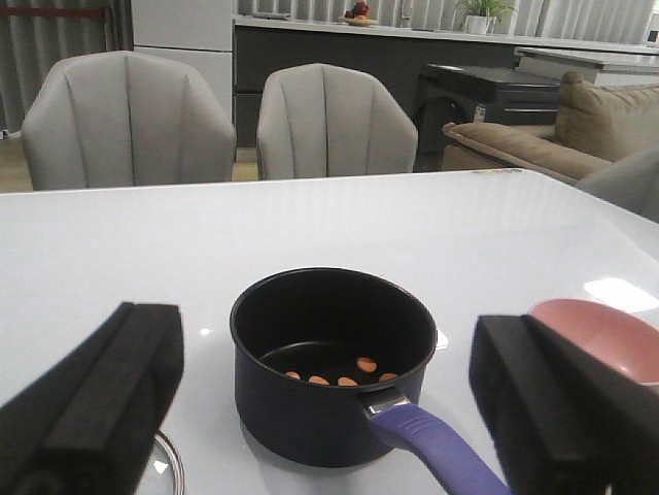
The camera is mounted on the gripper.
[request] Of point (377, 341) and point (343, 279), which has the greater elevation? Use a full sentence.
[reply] The one that's higher is point (343, 279).
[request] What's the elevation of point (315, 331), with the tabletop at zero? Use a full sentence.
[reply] Measured up from the tabletop, point (315, 331) is at 1.8 cm.
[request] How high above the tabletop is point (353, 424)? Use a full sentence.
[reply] Relative to the tabletop, the height of point (353, 424) is 5.2 cm.
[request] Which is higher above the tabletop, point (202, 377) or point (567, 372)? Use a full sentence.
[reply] Of point (202, 377) and point (567, 372), point (567, 372) is higher.
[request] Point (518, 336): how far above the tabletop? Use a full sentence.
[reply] Relative to the tabletop, the height of point (518, 336) is 27.1 cm.
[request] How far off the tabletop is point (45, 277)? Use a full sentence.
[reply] Measured up from the tabletop, point (45, 277) is at 0.0 cm.
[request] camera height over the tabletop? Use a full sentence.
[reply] The lens's height over the tabletop is 32.8 cm.
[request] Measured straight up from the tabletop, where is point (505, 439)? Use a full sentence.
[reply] Measured up from the tabletop, point (505, 439) is at 26.0 cm.
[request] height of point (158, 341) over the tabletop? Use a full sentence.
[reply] Relative to the tabletop, the height of point (158, 341) is 26.7 cm.
